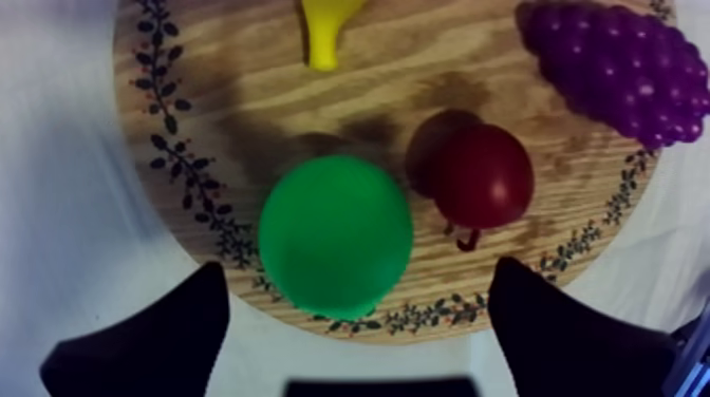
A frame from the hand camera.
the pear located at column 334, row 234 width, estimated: 65 mm
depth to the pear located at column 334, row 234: 157 mm
